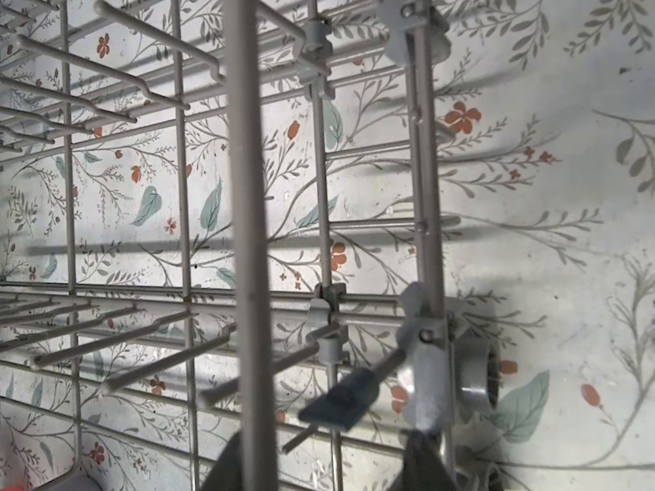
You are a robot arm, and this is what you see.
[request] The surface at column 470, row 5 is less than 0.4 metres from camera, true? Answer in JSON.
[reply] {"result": true}
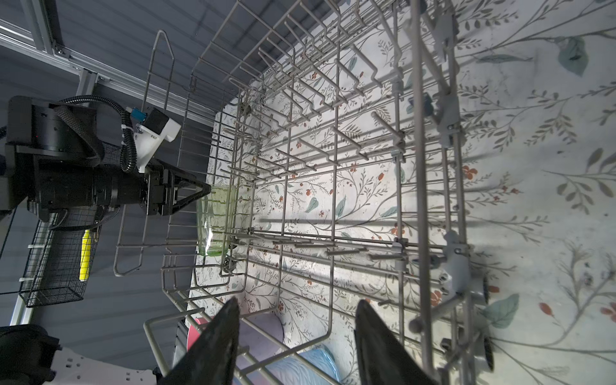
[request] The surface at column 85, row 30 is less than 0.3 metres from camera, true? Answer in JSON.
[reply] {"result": false}
